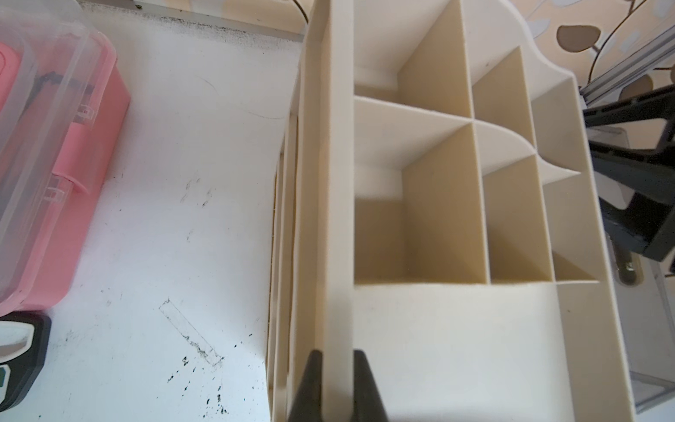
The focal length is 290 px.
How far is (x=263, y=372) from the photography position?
319 millimetres

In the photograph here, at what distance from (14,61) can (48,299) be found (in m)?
0.19

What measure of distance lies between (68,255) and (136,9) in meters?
0.34

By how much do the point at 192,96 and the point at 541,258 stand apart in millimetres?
424

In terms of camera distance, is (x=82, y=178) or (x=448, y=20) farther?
(x=82, y=178)

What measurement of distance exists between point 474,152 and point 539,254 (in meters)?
0.07

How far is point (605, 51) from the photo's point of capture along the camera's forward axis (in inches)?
22.68

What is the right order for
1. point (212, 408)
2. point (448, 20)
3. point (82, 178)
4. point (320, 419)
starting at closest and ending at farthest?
point (320, 419) → point (448, 20) → point (82, 178) → point (212, 408)

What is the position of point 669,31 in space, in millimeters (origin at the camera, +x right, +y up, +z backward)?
(631, 320, -533)

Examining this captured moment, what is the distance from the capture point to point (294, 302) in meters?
0.11

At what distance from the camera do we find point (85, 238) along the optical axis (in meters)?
0.31

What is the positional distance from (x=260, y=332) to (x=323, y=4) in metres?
0.31

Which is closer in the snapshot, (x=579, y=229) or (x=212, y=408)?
(x=579, y=229)

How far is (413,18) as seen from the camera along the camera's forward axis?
158 millimetres

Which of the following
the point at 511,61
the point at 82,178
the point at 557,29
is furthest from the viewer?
the point at 557,29

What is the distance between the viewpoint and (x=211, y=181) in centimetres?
36.4

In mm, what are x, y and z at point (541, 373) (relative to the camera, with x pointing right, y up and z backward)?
(115, -85, -164)

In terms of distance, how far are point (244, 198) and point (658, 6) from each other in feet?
2.50

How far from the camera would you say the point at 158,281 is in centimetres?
31.7

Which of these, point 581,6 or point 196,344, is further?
point 581,6

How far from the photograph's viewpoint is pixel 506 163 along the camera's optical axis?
170 millimetres

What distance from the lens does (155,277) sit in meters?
0.32

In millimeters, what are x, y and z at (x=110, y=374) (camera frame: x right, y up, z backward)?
(-219, -148, -283)
